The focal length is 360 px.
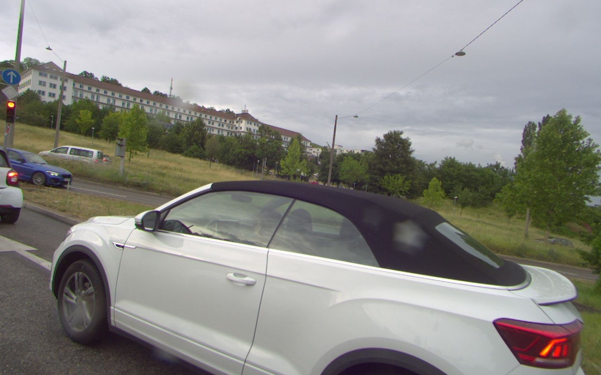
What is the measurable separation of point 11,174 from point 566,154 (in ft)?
111

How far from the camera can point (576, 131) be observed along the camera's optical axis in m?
27.1

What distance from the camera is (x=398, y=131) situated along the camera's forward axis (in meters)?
78.3

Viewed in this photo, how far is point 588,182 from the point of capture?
94.3 ft

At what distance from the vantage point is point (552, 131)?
27.7 m

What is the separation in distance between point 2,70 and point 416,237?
17265mm

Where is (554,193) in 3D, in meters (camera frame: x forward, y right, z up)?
(28.27, 19.48, -0.44)

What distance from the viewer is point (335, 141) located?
44506mm

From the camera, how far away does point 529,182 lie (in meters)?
30.9

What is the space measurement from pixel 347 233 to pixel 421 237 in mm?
1172

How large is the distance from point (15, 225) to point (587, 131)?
3302 cm

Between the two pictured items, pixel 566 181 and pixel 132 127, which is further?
pixel 132 127

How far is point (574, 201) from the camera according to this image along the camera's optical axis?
91.4 ft

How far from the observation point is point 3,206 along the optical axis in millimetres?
6752

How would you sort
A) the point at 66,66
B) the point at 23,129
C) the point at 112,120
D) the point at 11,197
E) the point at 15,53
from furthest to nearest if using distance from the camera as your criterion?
the point at 112,120 > the point at 23,129 > the point at 66,66 > the point at 15,53 > the point at 11,197

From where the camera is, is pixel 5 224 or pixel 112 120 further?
pixel 112 120

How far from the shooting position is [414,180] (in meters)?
77.9

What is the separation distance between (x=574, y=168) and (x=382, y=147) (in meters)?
53.7

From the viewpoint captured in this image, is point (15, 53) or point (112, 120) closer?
point (15, 53)

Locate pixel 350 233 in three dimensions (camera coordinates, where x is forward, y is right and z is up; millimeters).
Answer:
(2947, 402, -364)

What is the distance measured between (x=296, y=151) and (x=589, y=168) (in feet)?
100

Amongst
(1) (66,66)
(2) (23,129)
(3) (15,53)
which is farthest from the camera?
(2) (23,129)

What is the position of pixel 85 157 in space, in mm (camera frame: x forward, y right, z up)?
(29058, -17557, 2380)
